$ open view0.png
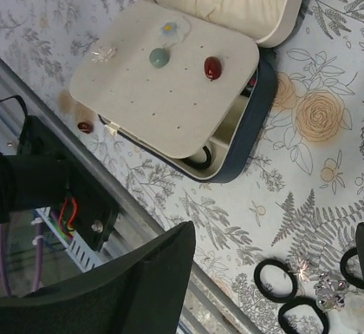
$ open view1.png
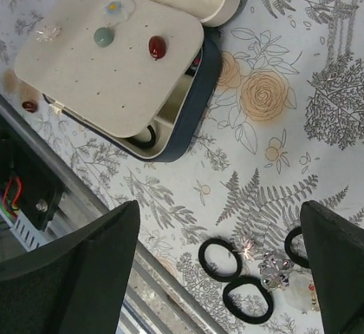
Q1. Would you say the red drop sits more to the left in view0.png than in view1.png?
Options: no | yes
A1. no

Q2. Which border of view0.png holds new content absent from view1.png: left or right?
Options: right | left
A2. left

